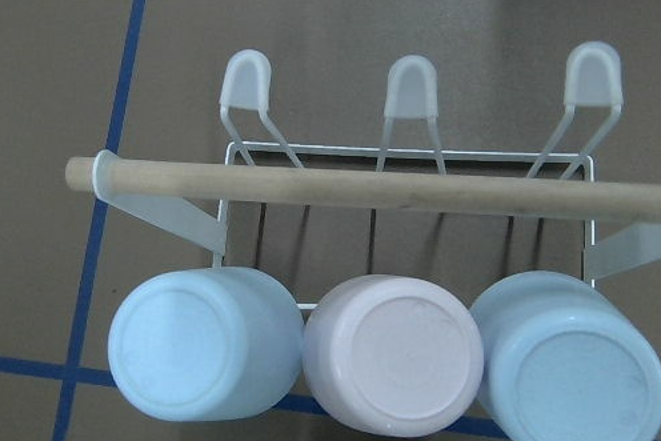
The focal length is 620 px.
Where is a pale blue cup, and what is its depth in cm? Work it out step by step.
Pixel: (572, 387)
Edges: (502, 427), (623, 317)
Size in the image = √((623 - 502)² + (427 - 317)²) = 164 px
True size ≈ 5.7 cm
Distance from the camera = focal length × true size / size in the image = 620 × 5.7 / 164 = 21.5 cm
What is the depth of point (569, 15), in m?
0.402
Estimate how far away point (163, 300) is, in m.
0.239
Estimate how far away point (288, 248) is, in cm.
40.0
